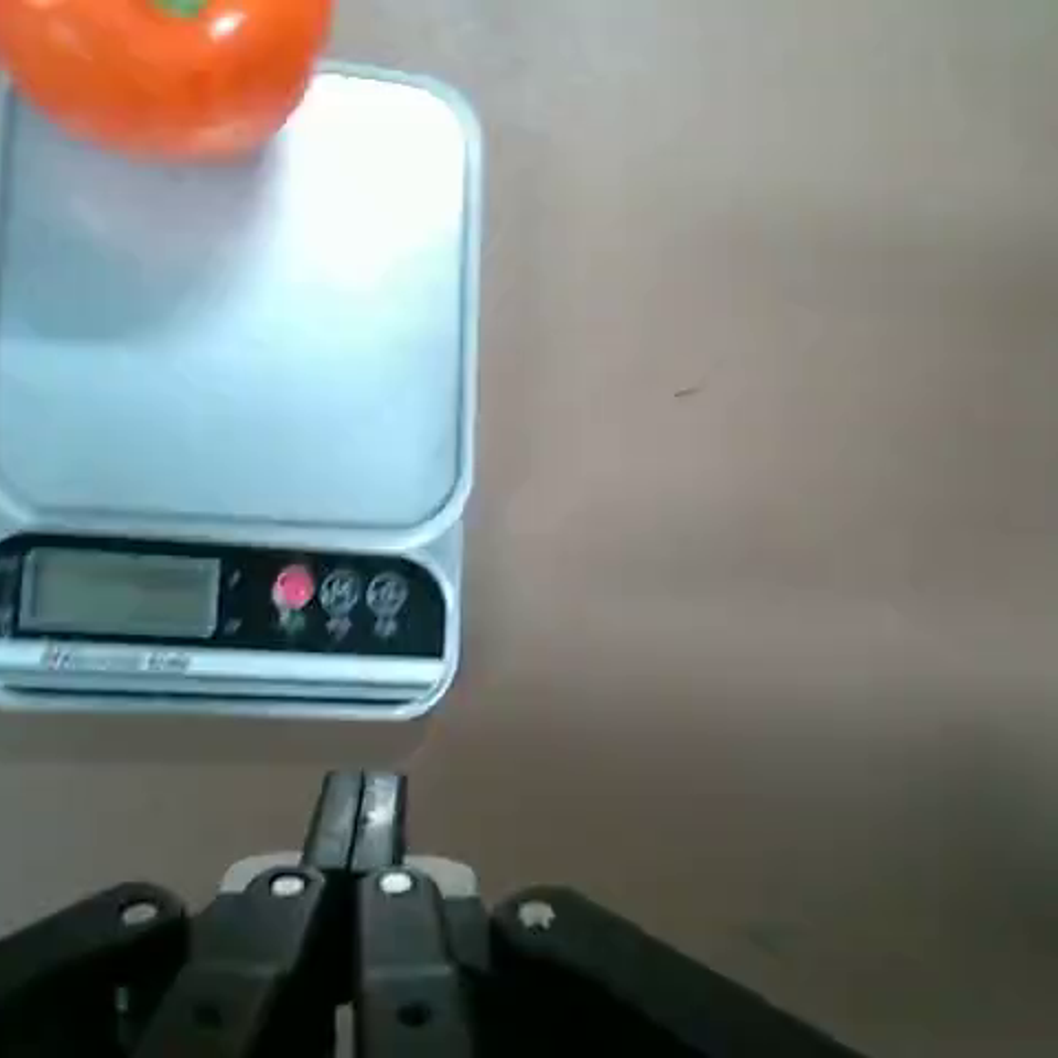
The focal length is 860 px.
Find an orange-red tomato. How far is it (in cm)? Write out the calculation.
Location: (157, 78)
Edge pixels: (14, 79), (307, 79)
Apparent size = 307 − 14 = 293 px
Real size ≈ 6.9 cm
Depth = focal length × real size / apparent size = 860 × 6.9 / 293 = 20.3 cm
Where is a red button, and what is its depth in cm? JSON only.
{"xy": [294, 585], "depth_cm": 26.1}
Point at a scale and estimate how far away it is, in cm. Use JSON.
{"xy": [221, 362], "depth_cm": 24.6}
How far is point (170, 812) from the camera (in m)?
0.269
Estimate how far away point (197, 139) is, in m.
0.211
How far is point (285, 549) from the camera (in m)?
0.261
